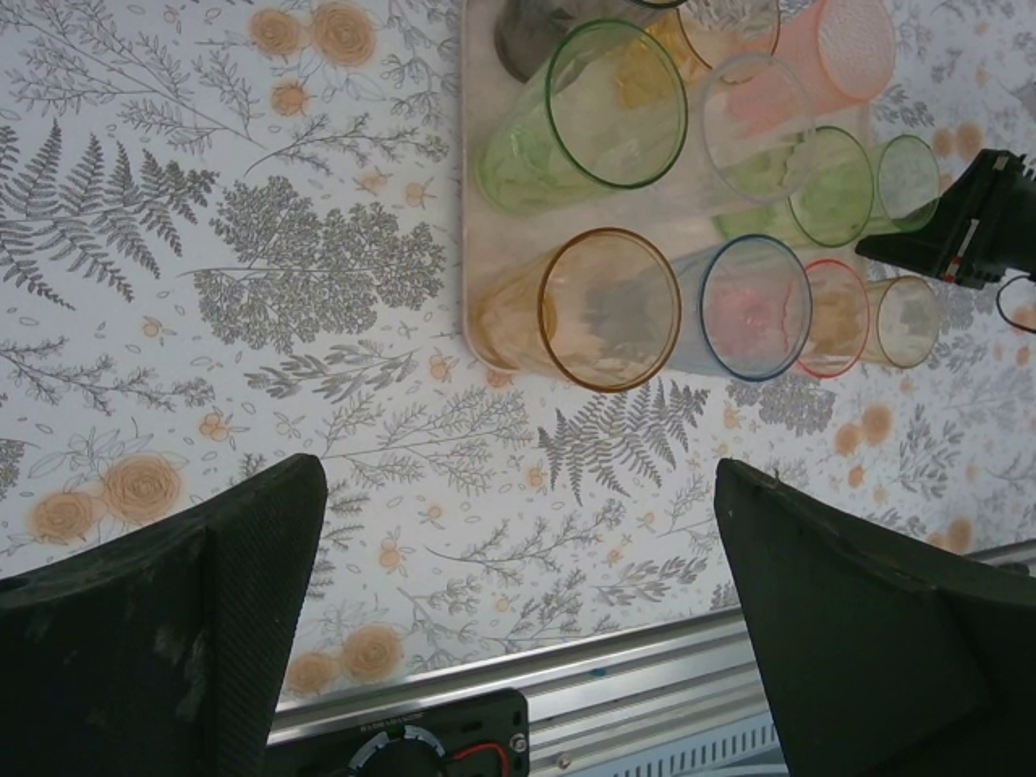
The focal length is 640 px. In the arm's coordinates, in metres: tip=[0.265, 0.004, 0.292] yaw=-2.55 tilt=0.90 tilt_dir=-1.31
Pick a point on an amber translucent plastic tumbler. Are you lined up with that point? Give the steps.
Amber translucent plastic tumbler: pixel (588, 316)
Spot straight below the gripper: (355, 405)
Gap right in the image ≈ 0.123 m
Gap up in the image ≈ 0.056 m
Image right, in the arm's axes = (cos(yaw), sin(yaw)) = (cos(-2.55), sin(-2.55)) = (-0.830, -0.558)
Image up, in the arm's axes = (-sin(yaw), cos(yaw)) = (0.558, -0.830)
Move = gap right × image right + gap up × image up = 0.123 × (-0.830, -0.558) + 0.056 × (0.558, -0.830) = (-0.071, -0.115) m
New position = tip + move = (0.265, 0.004) + (-0.071, -0.115) = (0.194, -0.111) m
Length of the move = √((-0.071)² + (-0.115)²) = 0.135 m
Lined up (within 0.02 m)? 0.135 ≥ 0.02, so no
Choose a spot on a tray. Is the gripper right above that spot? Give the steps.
Tray: pixel (502, 242)
Spot straight below the gripper: (355, 405)
Gap right in the image ≈ 0.100 m
Gap up in the image ≈ 0.113 m
Image right, in the arm's axes = (cos(yaw), sin(yaw)) = (cos(-2.55), sin(-2.55)) = (-0.830, -0.558)
Image up, in the arm's axes = (-sin(yaw), cos(yaw)) = (0.558, -0.830)
Move = gap right × image right + gap up × image up = 0.100 × (-0.830, -0.558) + 0.113 × (0.558, -0.830) = (-0.020, -0.150) m
New position = tip + move = (0.265, 0.004) + (-0.020, -0.150) = (0.245, -0.146) m
Length of the move = √((-0.020)² + (-0.150)²) = 0.151 m
Lined up (within 0.02 m)? 0.151 ≥ 0.02, so no
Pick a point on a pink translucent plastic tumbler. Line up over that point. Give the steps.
Pink translucent plastic tumbler: pixel (847, 72)
Spot straight below the gripper: (355, 405)
Gap right in the image ≈ 0.328 m
Gap up in the image ≈ 0.235 m
Image right, in the arm's axes = (cos(yaw), sin(yaw)) = (cos(-2.55), sin(-2.55)) = (-0.830, -0.558)
Image up, in the arm's axes = (-sin(yaw), cos(yaw)) = (0.558, -0.830)
Move = gap right × image right + gap up × image up = 0.328 × (-0.830, -0.558) + 0.235 × (0.558, -0.830) = (-0.141, -0.378) m
New position = tip + move = (0.265, 0.004) + (-0.141, -0.378) = (0.124, -0.374) m
Length of the move = √((-0.141)² + (-0.378)²) = 0.403 m
Lined up before the move (within 0.02 m)? 0.403 ≥ 0.02, so no
